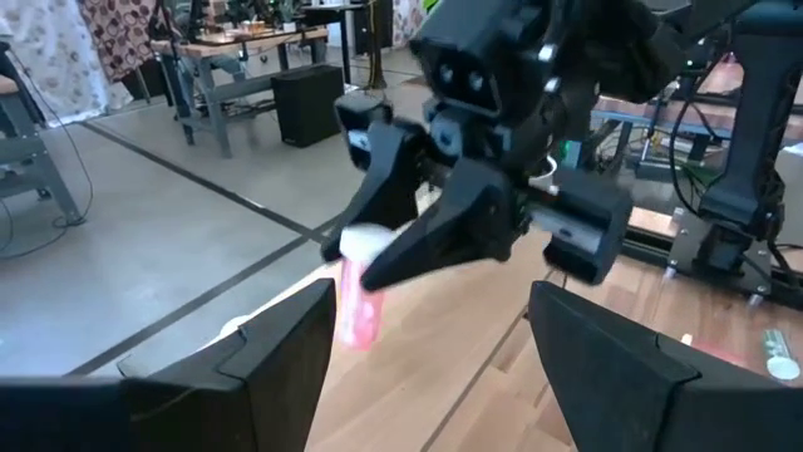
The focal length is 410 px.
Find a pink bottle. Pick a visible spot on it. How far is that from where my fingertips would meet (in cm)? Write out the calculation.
Where the fingertips would meet: at (441, 300), depth ≈ 11.0 cm
Pink bottle: at (366, 239), depth ≈ 19.5 cm
Forward = object depth − fingertip depth = 19.5 − 11.0 = 8.5 cm
Right of the fingertips ≈ -2.8 cm
Down from the fingertips ≈ -1.4 cm
Straight-line distance = √(forward² + right² + down²) = √(8.5² + (-2.8)² + (-1.4)²) = 9.1 cm
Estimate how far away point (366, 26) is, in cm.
473.0
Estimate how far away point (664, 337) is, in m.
0.07
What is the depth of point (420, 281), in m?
0.40
